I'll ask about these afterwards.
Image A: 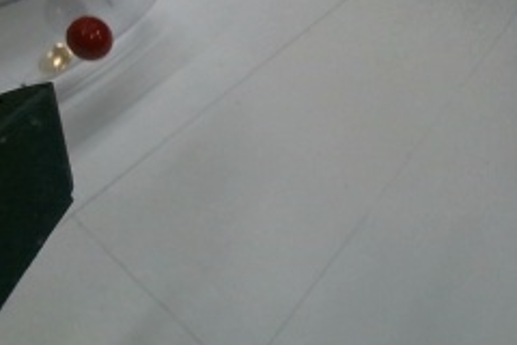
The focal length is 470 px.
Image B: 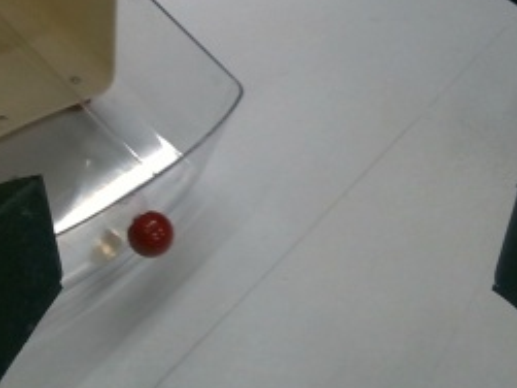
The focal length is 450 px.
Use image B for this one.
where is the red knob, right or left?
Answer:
Left
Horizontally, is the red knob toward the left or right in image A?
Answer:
Left
